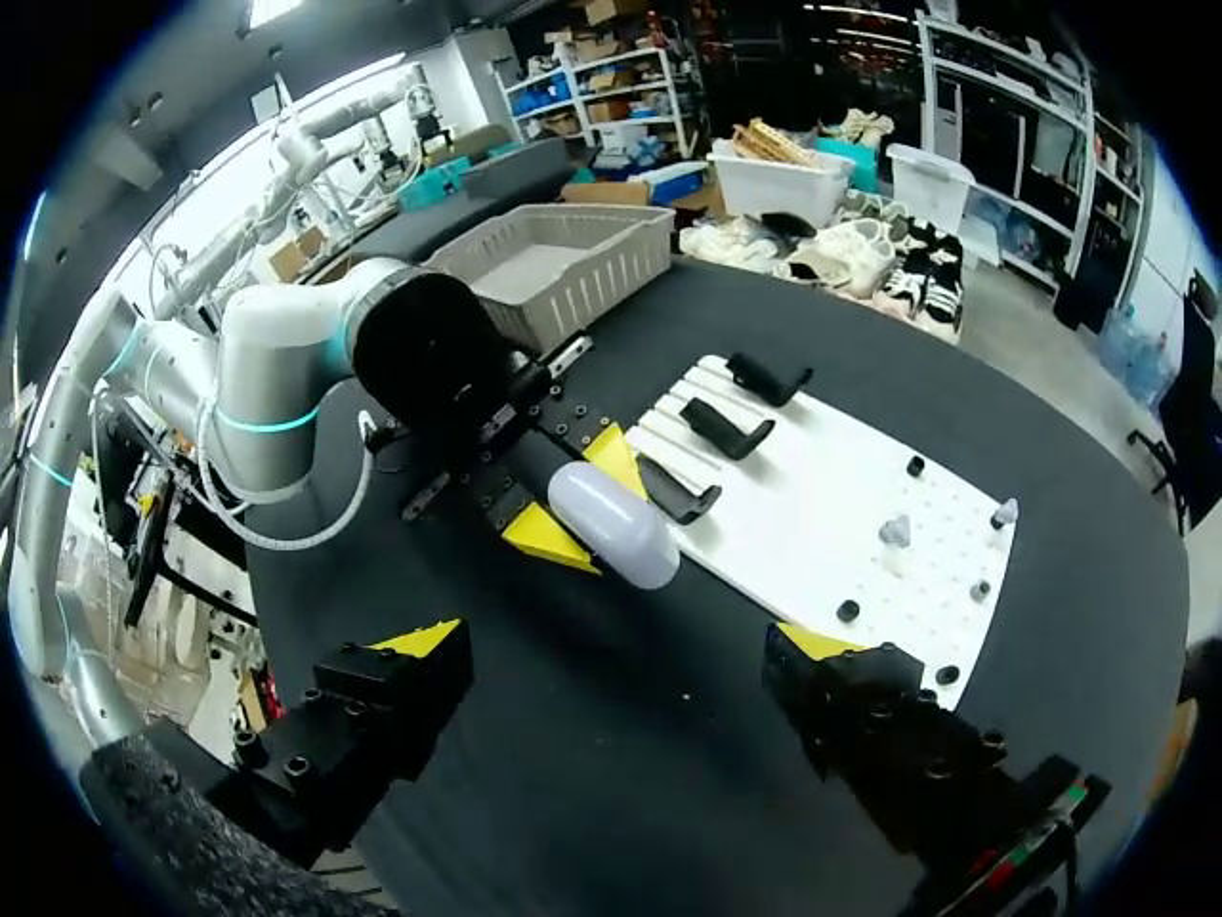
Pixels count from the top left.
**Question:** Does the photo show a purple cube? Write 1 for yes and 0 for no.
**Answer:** 0

